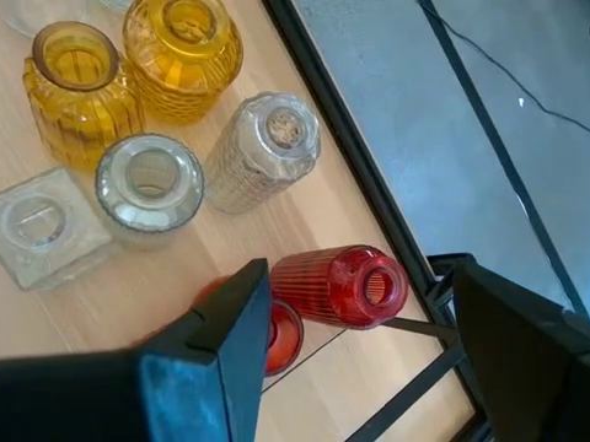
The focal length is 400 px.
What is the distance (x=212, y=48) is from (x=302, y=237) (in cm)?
18.9

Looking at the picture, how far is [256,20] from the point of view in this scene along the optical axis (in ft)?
1.332

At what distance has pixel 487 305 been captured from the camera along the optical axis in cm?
8.3

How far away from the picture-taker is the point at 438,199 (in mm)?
1531

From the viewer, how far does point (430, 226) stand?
4.921ft

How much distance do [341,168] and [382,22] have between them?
137.9cm

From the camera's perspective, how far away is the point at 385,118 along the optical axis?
1.488 meters

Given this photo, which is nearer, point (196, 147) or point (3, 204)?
point (3, 204)

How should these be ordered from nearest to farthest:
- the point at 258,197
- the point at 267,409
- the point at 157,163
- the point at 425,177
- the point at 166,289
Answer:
1. the point at 157,163
2. the point at 258,197
3. the point at 166,289
4. the point at 267,409
5. the point at 425,177

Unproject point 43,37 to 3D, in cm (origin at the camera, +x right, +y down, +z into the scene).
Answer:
(-12.0, -8.8, 19.8)

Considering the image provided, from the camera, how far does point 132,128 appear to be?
247 millimetres

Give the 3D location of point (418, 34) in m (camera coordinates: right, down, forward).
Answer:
(0.515, -0.775, 1.612)

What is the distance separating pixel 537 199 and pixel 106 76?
196.7 centimetres

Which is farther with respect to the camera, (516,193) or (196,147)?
(516,193)

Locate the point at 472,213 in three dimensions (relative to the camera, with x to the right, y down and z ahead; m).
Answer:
(0.735, -0.033, 1.591)

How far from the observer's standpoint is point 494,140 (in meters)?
1.696

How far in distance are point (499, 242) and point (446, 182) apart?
36.5cm

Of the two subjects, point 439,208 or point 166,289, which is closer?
point 166,289

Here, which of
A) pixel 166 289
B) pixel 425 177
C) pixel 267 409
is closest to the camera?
pixel 166 289

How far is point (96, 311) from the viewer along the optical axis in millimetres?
285

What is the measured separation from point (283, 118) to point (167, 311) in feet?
0.583

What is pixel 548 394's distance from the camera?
0.206ft

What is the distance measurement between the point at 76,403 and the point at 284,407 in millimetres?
366
